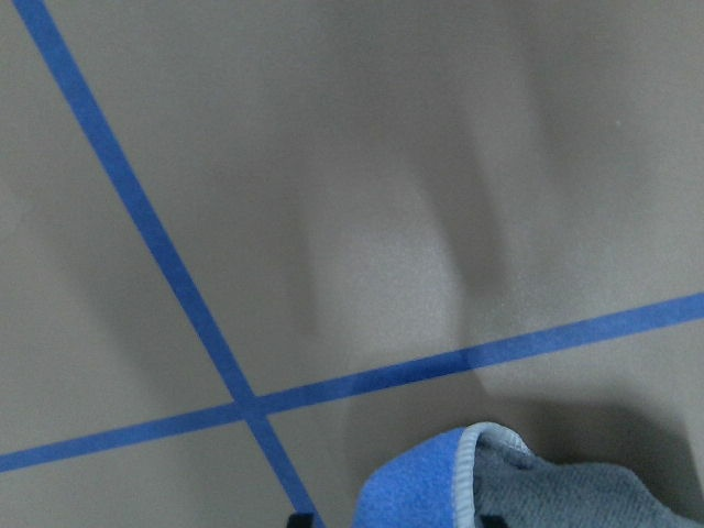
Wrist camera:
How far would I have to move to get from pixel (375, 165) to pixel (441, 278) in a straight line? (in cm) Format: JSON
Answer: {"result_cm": 5}
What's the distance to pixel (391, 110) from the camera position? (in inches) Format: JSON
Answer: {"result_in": 6}
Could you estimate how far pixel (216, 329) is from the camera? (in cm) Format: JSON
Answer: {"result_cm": 20}
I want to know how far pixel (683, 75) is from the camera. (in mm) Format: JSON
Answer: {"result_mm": 145}
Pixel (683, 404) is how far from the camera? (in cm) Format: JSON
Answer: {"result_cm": 19}
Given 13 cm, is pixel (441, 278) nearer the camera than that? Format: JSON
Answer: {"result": false}
